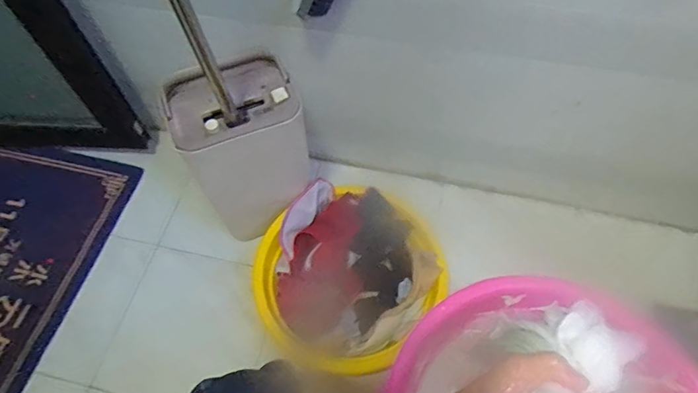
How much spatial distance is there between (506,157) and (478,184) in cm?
9.1

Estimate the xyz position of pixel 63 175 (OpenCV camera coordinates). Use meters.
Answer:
(-0.674, -0.049, 1.066)

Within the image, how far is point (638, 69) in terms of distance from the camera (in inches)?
32.82

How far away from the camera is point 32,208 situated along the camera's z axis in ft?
3.27

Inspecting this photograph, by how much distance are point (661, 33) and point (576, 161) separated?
11.92 inches

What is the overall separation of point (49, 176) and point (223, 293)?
50.9cm

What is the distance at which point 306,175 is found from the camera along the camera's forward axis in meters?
1.06

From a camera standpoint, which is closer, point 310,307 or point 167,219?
point 310,307

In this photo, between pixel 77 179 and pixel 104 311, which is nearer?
pixel 104 311

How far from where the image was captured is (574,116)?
0.94m

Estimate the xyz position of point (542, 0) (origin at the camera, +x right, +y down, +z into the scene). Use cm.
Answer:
(32.6, -33.0, 76.3)

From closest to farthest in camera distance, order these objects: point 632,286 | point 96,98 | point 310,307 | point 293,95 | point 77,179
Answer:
point 293,95 → point 310,307 → point 632,286 → point 77,179 → point 96,98

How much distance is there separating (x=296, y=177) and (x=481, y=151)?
426 millimetres

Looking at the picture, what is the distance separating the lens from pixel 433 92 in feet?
3.05

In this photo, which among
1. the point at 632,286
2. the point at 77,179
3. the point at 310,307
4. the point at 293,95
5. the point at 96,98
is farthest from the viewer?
the point at 96,98

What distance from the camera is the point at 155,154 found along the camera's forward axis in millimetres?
1141

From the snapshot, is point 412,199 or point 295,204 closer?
point 295,204

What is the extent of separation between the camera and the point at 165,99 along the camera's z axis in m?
0.70

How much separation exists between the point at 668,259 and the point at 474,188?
0.43 meters

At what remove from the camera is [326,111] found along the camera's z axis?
0.93m

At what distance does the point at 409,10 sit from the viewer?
76.2 cm

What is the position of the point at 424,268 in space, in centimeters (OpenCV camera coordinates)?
(13.9, 13.1, 82.8)

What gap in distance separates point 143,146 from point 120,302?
1.304 feet
